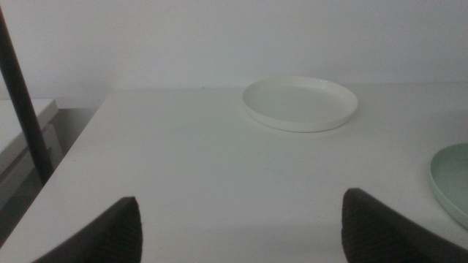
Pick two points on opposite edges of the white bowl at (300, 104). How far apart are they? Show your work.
Real size ≈ 18.0 cm
Edges: (244, 104), (357, 104)
Apparent size = 357 - 244 = 113 px
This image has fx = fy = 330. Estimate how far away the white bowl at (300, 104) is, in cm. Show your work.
Depth = focal length × real size / apparent size = 330 × 18.0 / 113 = 52.6 cm
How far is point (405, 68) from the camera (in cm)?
62.6
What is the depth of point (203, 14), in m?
0.572
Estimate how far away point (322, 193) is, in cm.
36.7
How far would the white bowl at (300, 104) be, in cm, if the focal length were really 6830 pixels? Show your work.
Depth = focal length × real size / apparent size = 6830 × 18.0 / 113 = 1088.0 cm
